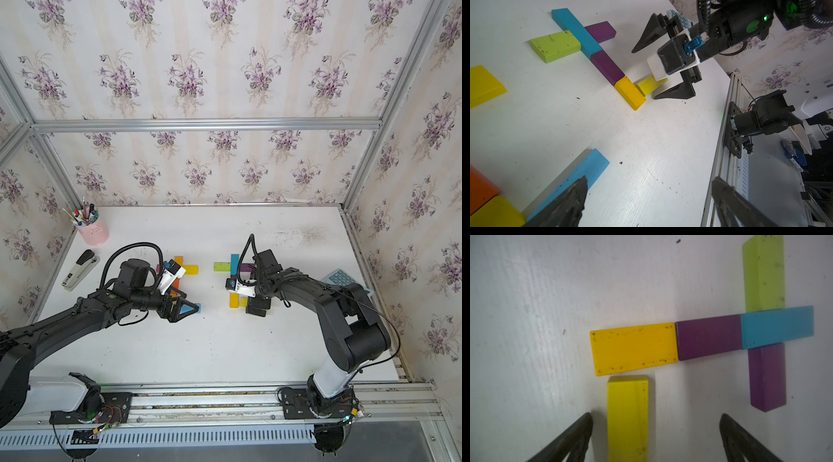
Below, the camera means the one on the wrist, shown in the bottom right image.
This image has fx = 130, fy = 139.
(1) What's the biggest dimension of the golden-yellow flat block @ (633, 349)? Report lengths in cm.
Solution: 5.8 centimeters.
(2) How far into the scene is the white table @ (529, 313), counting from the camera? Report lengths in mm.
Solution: Around 83 millimeters.
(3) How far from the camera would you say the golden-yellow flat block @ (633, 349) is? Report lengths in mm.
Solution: I'd estimate 88 millimeters.
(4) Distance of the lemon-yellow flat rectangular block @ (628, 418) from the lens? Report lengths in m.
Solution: Roughly 0.090 meters.
